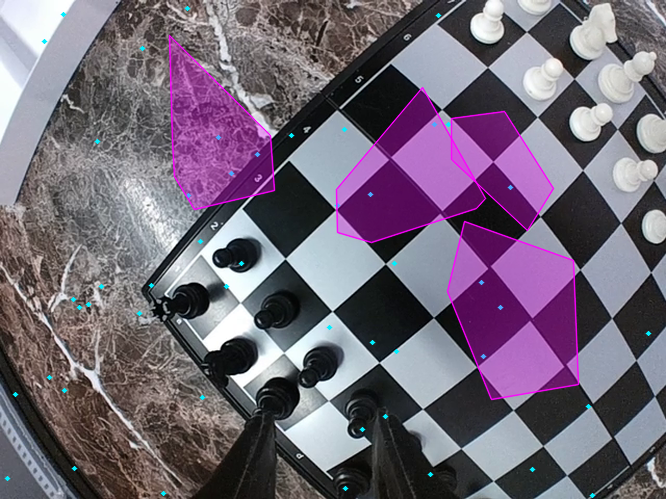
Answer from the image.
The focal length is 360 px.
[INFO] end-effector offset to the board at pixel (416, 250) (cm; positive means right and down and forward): 4, -2, 7
